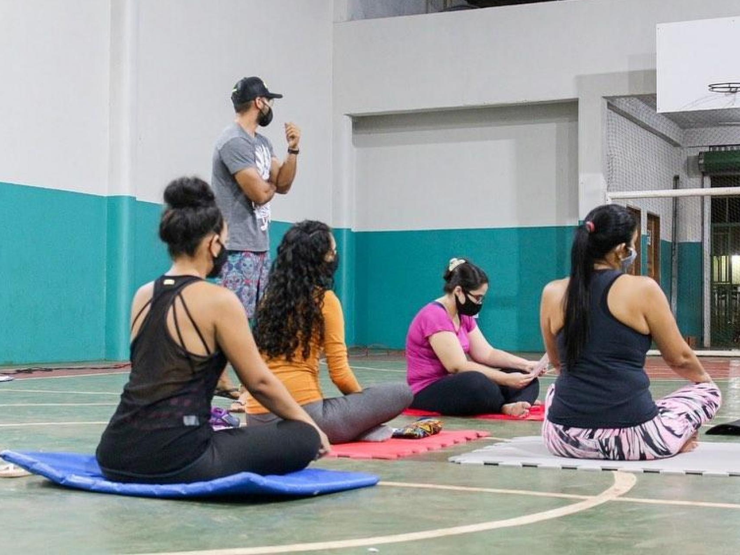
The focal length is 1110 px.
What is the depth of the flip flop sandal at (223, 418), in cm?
500.0
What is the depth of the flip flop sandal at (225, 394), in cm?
593.4
